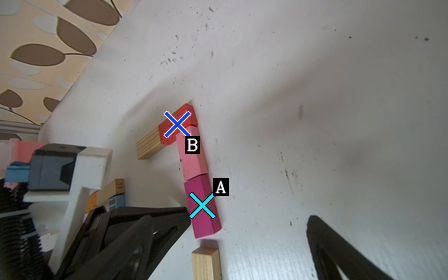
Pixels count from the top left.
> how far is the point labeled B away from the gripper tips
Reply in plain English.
Around 15.4 cm to the point labeled B.
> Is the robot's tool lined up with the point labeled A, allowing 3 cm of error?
No.
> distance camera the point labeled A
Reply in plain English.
18.2 cm or so.
